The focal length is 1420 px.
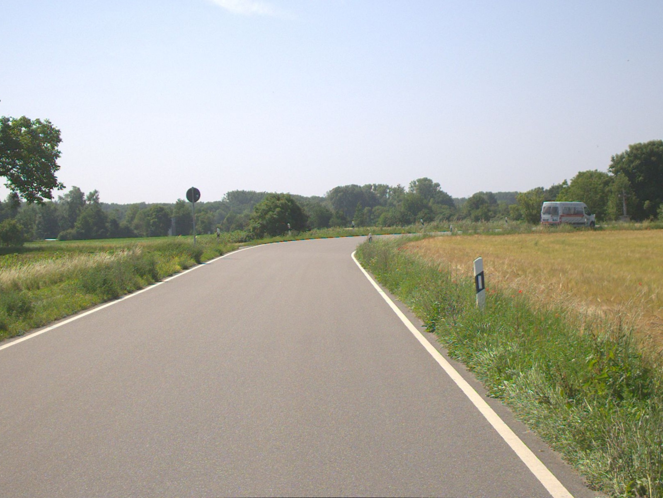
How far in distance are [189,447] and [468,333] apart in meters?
6.45

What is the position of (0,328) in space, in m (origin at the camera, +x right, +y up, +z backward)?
(-4.50, -1.08, -19.27)

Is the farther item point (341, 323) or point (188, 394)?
point (341, 323)

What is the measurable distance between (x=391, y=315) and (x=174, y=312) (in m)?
3.73

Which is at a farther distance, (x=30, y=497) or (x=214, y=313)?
(x=214, y=313)

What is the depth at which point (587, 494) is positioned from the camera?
8.31 metres

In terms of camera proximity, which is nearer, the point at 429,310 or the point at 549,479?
the point at 549,479

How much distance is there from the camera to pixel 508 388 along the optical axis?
12748 mm

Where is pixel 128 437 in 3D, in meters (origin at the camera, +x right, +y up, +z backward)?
(-1.48, -1.36, -10.31)

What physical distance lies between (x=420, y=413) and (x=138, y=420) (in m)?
2.29

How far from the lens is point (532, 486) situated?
8338 millimetres

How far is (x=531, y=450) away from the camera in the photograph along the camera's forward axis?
9.71 meters

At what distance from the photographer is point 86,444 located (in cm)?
997

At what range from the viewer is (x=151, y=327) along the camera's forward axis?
21282 mm

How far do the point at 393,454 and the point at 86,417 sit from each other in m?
3.00

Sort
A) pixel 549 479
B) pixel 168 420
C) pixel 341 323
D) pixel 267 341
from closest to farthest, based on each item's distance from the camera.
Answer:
pixel 549 479, pixel 168 420, pixel 267 341, pixel 341 323

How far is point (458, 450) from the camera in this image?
970cm

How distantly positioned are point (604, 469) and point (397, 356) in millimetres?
8102

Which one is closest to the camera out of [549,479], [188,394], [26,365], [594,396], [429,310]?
[549,479]

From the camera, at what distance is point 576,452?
9.21 metres

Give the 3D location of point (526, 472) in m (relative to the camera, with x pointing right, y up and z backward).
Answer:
(1.21, -1.37, -8.80)

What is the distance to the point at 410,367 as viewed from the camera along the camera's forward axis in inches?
603

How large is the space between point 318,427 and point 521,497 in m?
2.98
